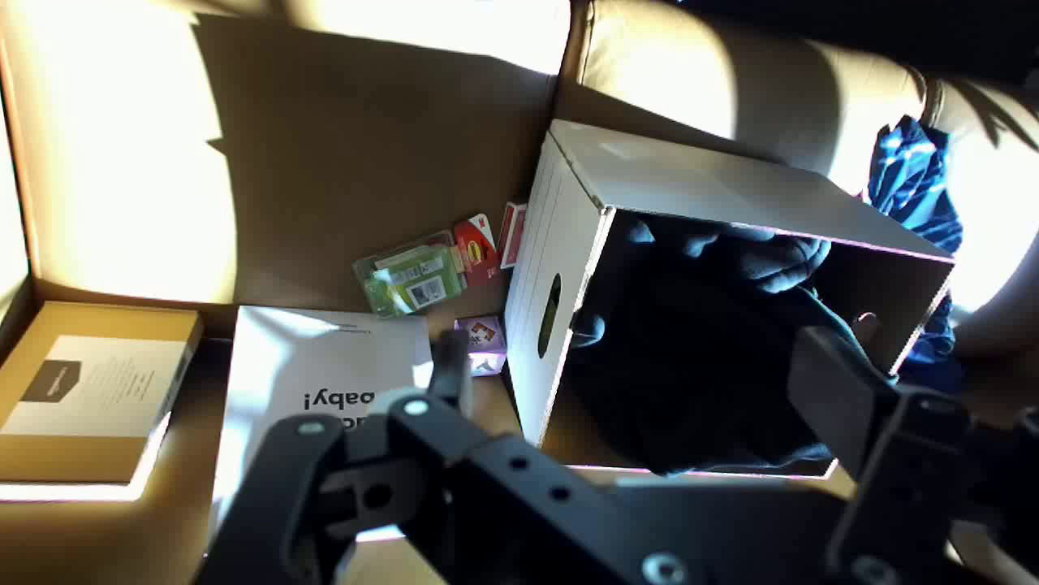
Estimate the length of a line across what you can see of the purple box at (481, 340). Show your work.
True span ≈ 8.3 cm
Edge pixels: (477, 317), (487, 374)
Span in the image = √((487 − 477)² + (374 − 317)²) = 58 px
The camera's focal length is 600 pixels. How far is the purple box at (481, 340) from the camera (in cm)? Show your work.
Distance = focal length × true span ÷ span in the image = 600 × 8.3 ÷ 58 = 85.9 cm
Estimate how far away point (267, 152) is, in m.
0.650
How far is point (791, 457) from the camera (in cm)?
58.1
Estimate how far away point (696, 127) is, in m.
0.781
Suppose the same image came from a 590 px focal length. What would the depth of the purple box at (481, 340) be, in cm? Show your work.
Distance = focal length × true span ÷ span in the image = 590 × 8.3 ÷ 58 = 84.4 cm
